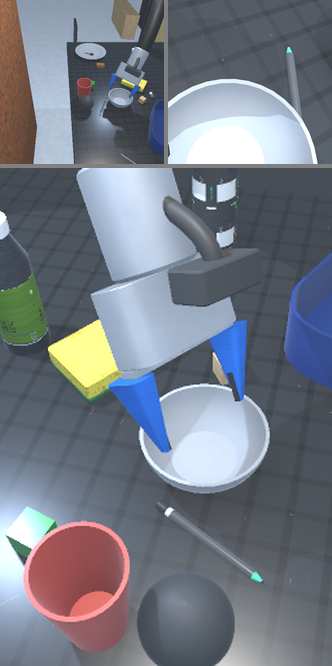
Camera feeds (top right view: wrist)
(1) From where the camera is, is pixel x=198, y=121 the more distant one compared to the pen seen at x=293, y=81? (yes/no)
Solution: no
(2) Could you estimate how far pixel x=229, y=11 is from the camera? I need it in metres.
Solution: 0.214 m
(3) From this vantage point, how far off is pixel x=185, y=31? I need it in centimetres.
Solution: 19.5 cm
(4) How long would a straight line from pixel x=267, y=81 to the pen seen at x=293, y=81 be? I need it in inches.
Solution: 0.9 in
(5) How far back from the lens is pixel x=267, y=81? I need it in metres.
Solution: 0.194 m
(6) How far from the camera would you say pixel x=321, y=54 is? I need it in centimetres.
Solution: 21.9 cm
